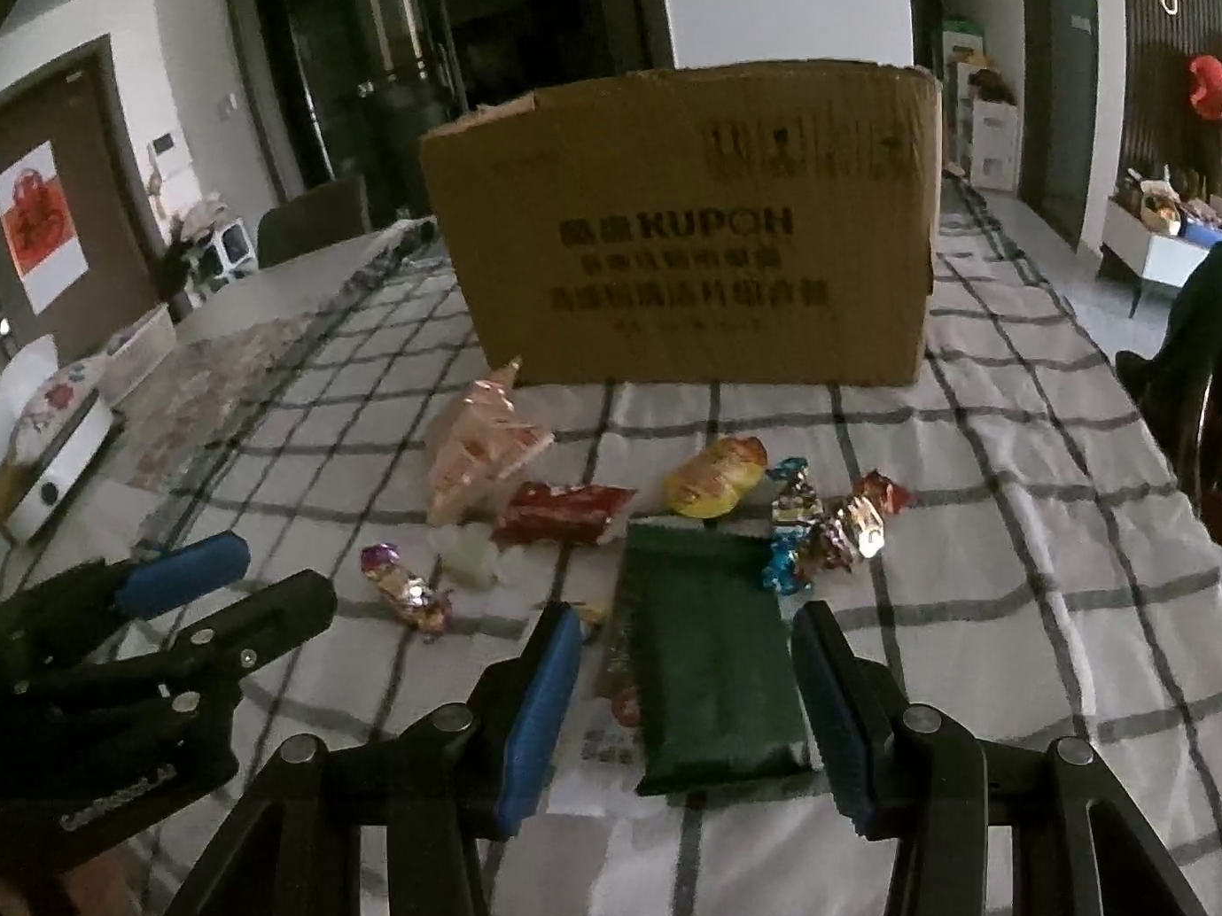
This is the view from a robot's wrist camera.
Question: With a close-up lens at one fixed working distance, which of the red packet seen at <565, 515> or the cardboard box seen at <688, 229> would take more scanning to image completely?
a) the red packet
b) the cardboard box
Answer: b

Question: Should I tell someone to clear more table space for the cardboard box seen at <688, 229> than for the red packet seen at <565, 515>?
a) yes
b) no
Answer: a

